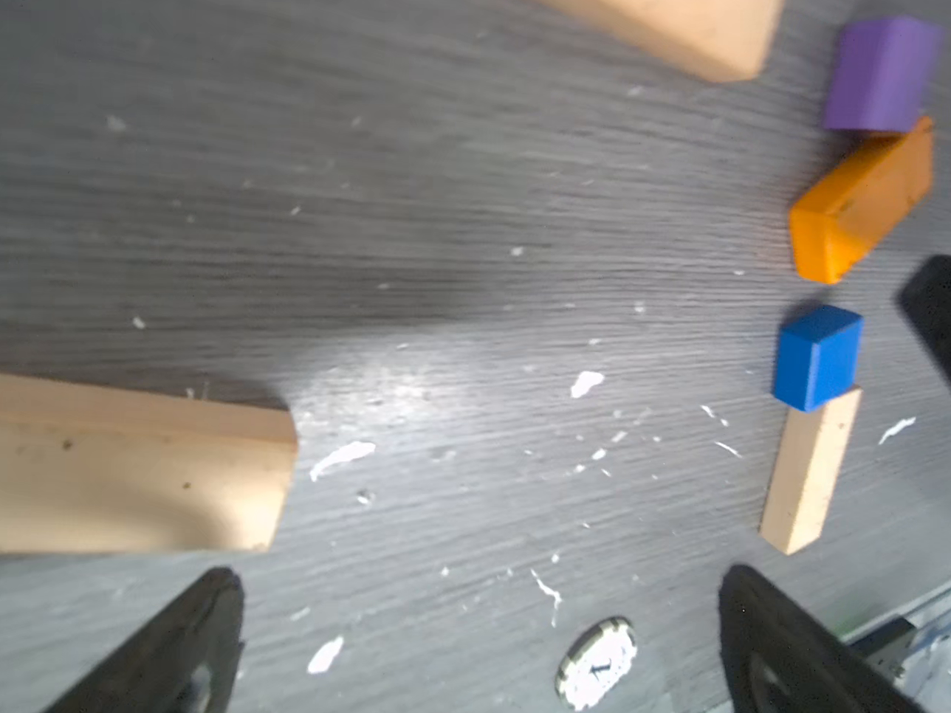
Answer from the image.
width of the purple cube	29mm
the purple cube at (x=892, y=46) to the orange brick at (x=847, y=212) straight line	46mm
